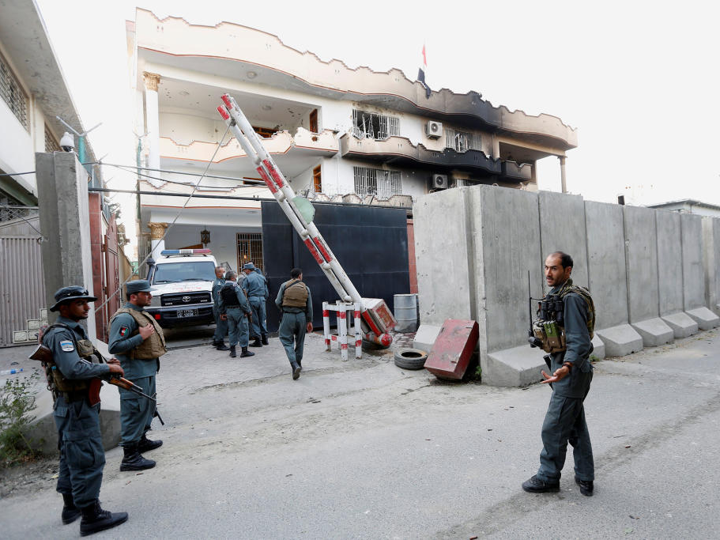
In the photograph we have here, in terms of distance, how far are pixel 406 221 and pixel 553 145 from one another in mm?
26564

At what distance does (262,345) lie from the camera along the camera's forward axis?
9605 millimetres

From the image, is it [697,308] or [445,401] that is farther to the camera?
[697,308]

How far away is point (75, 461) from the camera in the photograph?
287cm

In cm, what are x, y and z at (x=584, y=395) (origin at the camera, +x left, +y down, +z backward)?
(-166, 93, -310)

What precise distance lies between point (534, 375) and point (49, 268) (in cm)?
660

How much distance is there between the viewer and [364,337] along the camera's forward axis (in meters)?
8.78

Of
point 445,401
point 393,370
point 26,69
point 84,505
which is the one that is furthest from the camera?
point 26,69

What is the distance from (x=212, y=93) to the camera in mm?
21282

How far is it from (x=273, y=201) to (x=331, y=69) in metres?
15.9

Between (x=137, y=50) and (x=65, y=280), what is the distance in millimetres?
18023

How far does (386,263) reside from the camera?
1312 centimetres

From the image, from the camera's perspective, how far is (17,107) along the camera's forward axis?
1099cm

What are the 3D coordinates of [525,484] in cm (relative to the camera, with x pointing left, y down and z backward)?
(-126, 163, -319)

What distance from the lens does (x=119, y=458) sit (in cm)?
414

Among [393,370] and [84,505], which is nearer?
[84,505]

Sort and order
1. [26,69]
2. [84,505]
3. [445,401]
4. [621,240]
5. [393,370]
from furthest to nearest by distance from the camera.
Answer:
[26,69] > [621,240] > [393,370] > [445,401] > [84,505]

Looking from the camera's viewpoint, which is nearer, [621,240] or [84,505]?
[84,505]

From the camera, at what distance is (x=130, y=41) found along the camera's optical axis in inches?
856

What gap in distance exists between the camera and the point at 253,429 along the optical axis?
188 inches

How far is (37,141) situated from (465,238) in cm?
1308

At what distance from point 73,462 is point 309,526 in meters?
1.71

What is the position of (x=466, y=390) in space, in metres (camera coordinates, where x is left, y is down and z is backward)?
(-1.54, 1.74, -6.01)
